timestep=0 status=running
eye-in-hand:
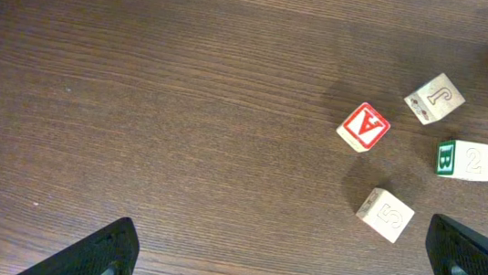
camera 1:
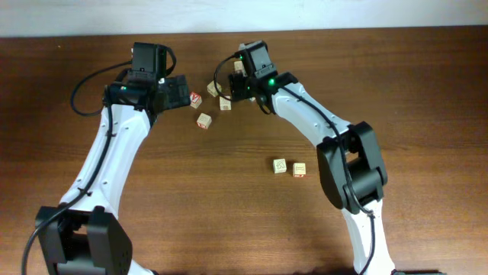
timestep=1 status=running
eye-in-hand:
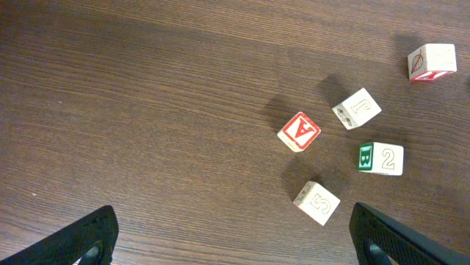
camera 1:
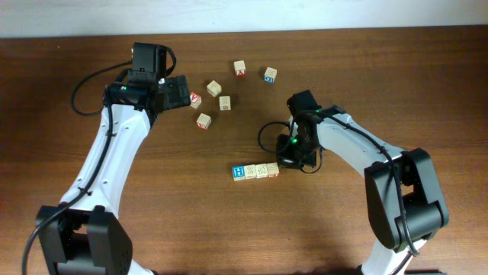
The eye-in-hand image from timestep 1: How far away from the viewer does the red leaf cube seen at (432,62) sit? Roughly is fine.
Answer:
25 cm
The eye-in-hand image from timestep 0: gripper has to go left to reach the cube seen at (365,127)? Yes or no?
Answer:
no
